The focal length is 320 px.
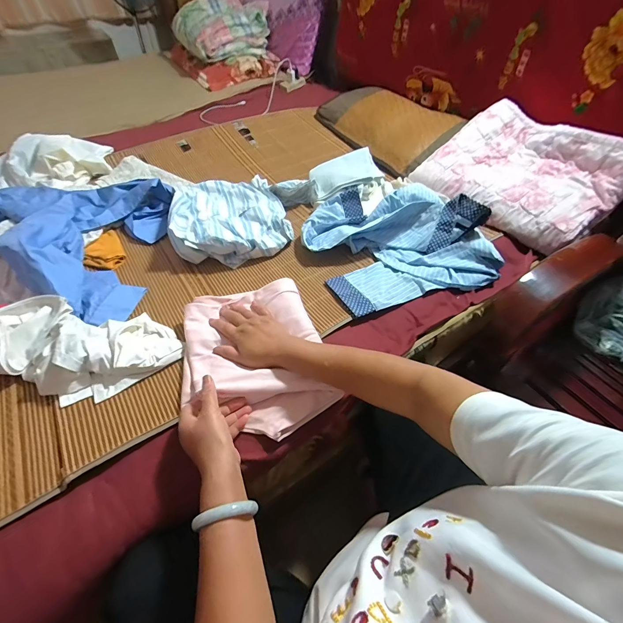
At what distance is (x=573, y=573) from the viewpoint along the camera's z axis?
0.627 feet

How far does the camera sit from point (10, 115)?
54.58 inches

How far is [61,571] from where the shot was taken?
0.379 m

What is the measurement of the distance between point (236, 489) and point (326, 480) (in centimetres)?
33.7

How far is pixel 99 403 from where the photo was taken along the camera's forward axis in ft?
1.643

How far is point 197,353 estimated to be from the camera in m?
0.542

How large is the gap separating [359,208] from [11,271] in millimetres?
767

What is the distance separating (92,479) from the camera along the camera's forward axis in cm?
43.9

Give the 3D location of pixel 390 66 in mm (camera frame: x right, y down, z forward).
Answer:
(312, -964, 1246)

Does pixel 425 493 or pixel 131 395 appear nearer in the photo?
pixel 131 395

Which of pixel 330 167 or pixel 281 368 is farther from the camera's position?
pixel 330 167

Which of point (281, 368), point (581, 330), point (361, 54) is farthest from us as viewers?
point (361, 54)

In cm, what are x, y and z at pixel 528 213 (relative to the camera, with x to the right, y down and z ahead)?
(52.3, -23.6, 76.1)

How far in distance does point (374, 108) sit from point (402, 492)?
1231 mm

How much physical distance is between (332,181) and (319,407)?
63.3 centimetres

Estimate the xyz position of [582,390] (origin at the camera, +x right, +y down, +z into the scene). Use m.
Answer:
(0.585, 0.170, 0.683)

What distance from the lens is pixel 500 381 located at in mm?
637

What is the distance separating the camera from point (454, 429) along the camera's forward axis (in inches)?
13.04

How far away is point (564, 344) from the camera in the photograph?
2.493 feet

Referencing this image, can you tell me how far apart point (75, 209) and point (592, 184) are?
1.277 m

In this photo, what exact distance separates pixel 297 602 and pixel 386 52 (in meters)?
1.656

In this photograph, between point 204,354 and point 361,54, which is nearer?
point 204,354

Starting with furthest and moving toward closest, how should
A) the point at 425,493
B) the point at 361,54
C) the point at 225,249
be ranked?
the point at 361,54 → the point at 225,249 → the point at 425,493
